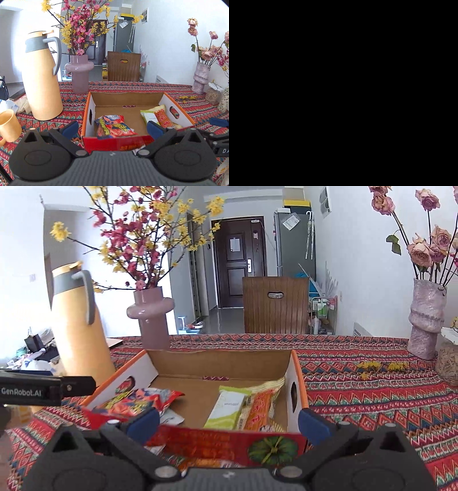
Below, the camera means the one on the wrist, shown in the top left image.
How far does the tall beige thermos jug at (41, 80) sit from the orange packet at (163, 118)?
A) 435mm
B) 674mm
A)
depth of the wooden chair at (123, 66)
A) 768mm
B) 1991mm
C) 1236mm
C)
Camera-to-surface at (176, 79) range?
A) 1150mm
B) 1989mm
A)
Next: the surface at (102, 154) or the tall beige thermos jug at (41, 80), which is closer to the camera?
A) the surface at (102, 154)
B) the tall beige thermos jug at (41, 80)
A)
